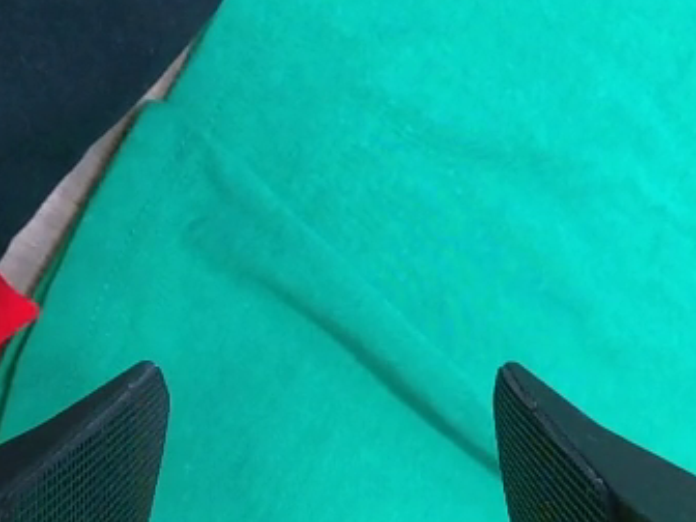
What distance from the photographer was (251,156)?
241 mm

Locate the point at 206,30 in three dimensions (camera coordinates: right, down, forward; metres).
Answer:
(-0.040, -0.066, 0.232)

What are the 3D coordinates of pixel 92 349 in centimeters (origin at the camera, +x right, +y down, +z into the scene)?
(-6.8, 2.4, 21.7)

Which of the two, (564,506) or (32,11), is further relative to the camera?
(32,11)

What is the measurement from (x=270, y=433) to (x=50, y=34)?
142mm

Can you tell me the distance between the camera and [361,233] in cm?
26.2

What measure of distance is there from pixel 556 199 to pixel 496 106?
45mm

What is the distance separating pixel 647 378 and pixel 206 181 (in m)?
0.210

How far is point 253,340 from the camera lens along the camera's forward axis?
0.799 feet

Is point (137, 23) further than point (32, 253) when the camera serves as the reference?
No

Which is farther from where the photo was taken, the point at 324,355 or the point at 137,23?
the point at 324,355

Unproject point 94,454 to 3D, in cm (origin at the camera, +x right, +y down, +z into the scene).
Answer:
(-3.4, 2.6, 10.8)

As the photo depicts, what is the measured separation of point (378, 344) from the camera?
0.875ft

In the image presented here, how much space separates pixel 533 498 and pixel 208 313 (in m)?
0.140

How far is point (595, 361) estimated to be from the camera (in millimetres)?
321

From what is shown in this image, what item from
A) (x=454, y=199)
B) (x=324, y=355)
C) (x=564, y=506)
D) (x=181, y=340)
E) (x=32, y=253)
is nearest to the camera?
(x=564, y=506)

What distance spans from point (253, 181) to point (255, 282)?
3.0 centimetres

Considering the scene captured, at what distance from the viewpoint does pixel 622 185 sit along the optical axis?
32.5cm

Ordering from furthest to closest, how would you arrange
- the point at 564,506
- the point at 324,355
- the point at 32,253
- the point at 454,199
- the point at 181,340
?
1. the point at 454,199
2. the point at 324,355
3. the point at 181,340
4. the point at 32,253
5. the point at 564,506

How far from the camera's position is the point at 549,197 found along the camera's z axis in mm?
304

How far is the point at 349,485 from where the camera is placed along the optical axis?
26.3cm

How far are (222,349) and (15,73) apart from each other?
4.58 inches

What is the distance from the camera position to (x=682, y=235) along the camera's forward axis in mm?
346
